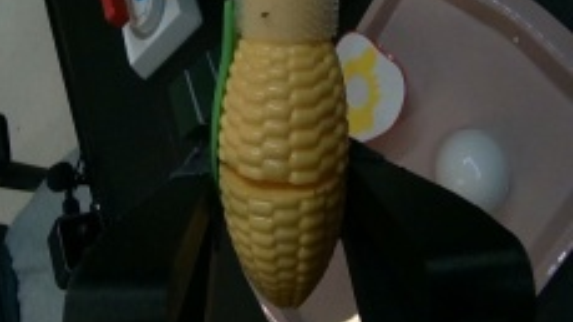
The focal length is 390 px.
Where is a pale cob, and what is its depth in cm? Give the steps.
Pixel: (285, 121)
Edges: (220, 142), (347, 142)
Size in the image = 347 - 220 = 127 px
Physical size ~ 3.2 cm
Distance = focal length * physical size / size in the image = 390 * 3.2 / 127 = 9.8 cm
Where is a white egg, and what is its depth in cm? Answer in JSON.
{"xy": [469, 163], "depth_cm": 21.1}
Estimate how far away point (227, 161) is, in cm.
9.8
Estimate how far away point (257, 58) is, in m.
0.094
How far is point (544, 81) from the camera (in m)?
0.212
